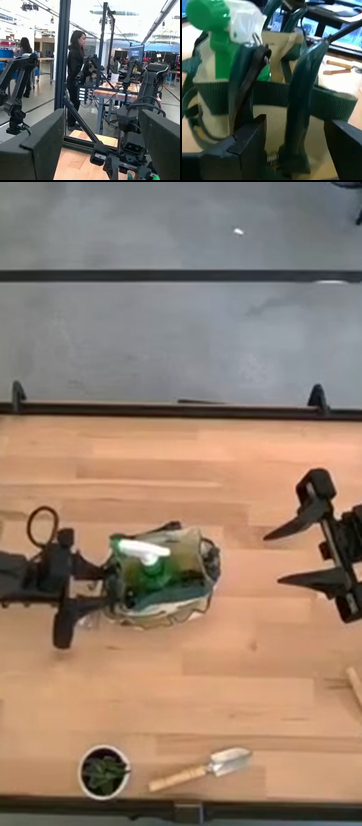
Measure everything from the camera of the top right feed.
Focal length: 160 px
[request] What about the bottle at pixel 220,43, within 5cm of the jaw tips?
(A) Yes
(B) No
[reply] (B)
